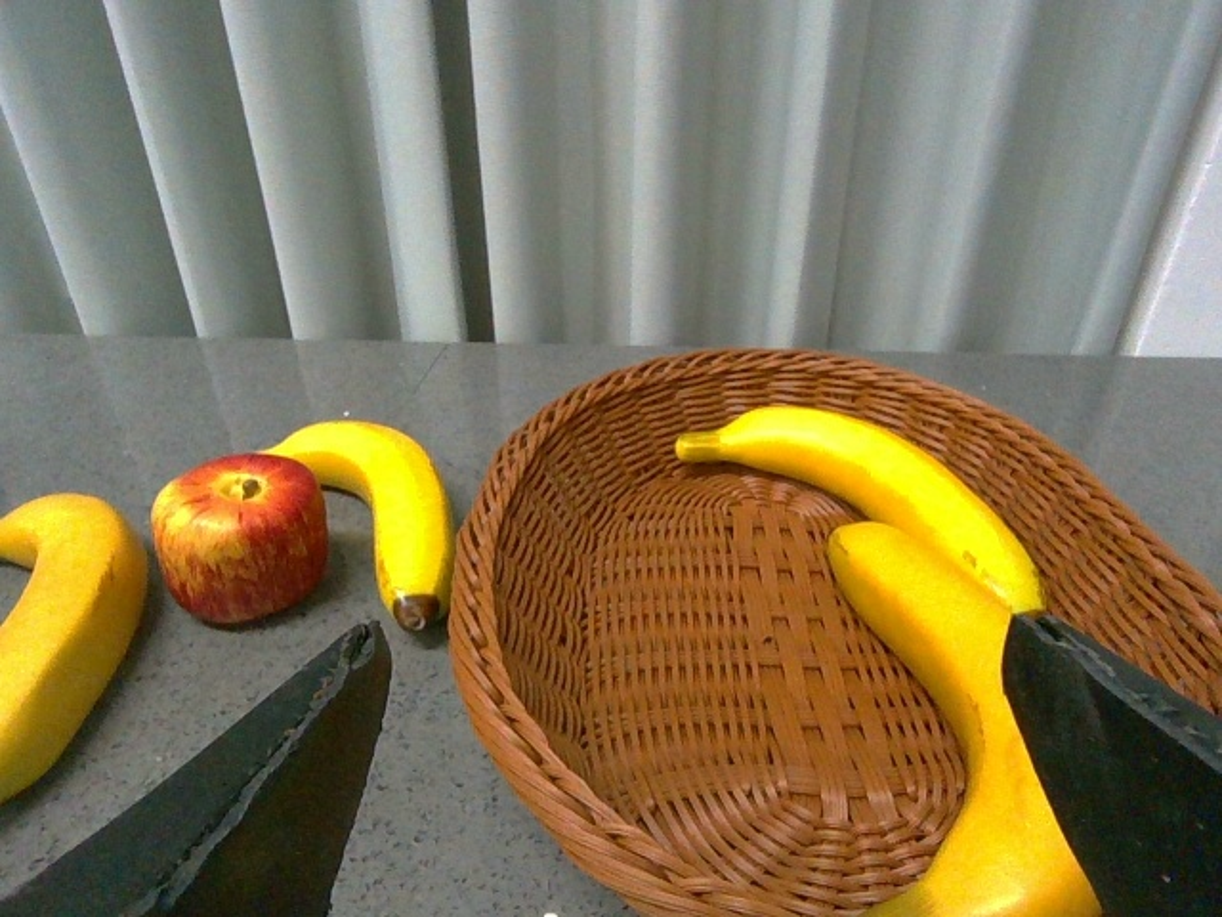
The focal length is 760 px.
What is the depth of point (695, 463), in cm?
41.1
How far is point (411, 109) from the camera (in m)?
0.554
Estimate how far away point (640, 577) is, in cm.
34.5
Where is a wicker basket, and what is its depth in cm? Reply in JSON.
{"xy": [676, 688], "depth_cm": 28.6}
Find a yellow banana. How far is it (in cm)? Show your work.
Location: (863, 463)
Opposite edges: (732, 421), (1028, 555)
Span in the image = √((1028 - 732)² + (555 - 421)²) = 325 px
True span ≈ 15.8 cm
Depth = focal length · true span / span in the image = 760 · 15.8 / 325 = 36.9 cm
